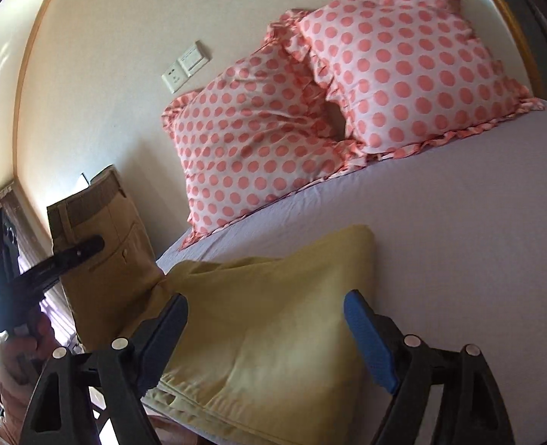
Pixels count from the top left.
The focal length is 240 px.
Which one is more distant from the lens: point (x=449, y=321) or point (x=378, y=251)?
Point (x=378, y=251) is deeper.
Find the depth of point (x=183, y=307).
Roughly 101 millimetres.
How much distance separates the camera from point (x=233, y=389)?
The depth is 139 millimetres.
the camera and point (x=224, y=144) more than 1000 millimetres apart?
No
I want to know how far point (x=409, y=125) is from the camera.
That's 329 millimetres.
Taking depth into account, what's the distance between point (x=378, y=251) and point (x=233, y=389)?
Estimated: 177 millimetres.
